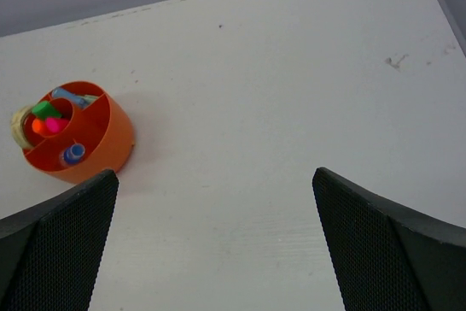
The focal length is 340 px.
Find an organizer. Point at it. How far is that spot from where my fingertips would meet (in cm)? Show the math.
Where the fingertips would meet: pixel (214, 170), depth: about 14.9 cm
Organizer: pixel (107, 150), depth: about 47.6 cm
Forward = object depth - fingertip depth = 47.6 - 14.9 = 32.7 cm
Right of the fingertips: about -15.5 cm
Down from the fingertips: about 1.1 cm
Total distance = sqrt(forward^2 + right^2 + down^2) = sqrt(32.7^2 + (-15.5)^2 + 1.1^2) = 36.2 cm
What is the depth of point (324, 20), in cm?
58.7
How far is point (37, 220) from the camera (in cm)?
8.9
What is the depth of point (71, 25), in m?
0.76
